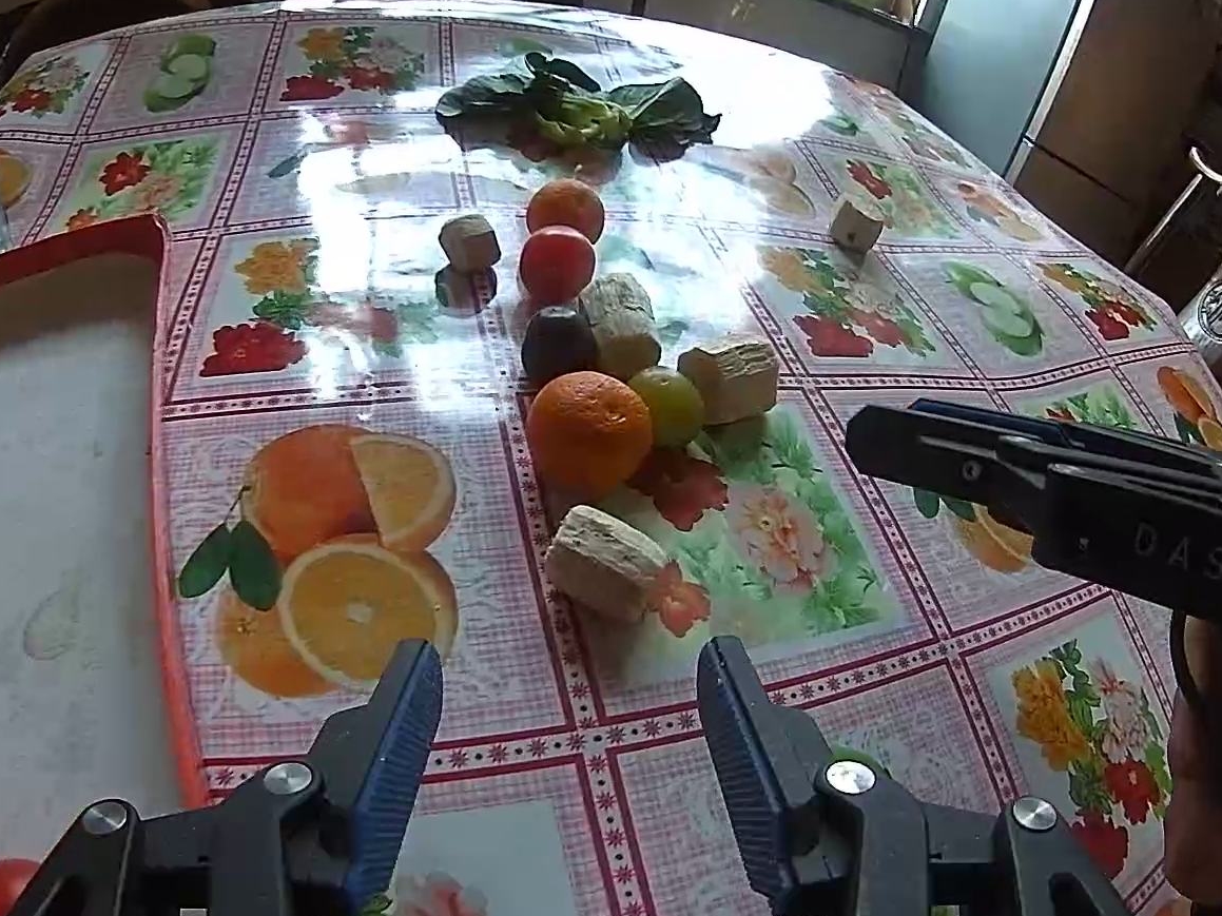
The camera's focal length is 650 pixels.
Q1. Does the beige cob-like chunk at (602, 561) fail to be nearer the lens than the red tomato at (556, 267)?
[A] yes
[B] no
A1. B

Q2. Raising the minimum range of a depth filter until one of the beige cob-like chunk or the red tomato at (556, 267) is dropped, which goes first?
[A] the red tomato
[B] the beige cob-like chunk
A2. B

